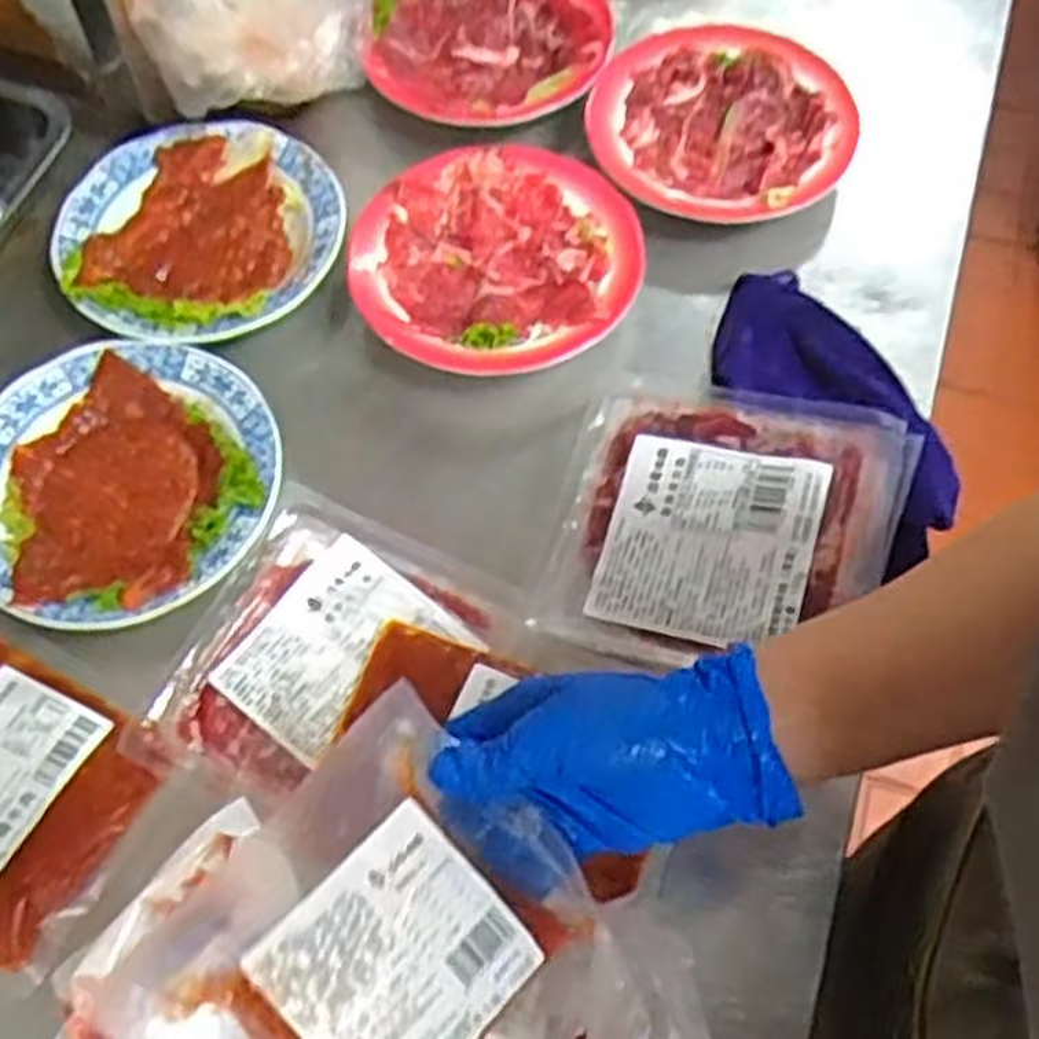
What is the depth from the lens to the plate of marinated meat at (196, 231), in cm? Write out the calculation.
Edge pixels: (50, 231), (344, 231)
True span parallel to the image plane ≈ 17.5 cm
Span in pixels = 344 − 50 = 294 px
Focal length ≈ 1060 px
Depth = focal length × true span / span in pixels = 1060 × 17.5 / 294 = 63.1 cm
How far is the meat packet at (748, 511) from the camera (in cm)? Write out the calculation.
Edge pixels: (559, 526), (897, 526)
True span parallel to the image plane ≈ 16.7 cm
Span in pixels = 897 − 559 = 338 px
Depth = focal length × true span / span in pixels = 1060 × 16.7 / 338 = 52.4 cm
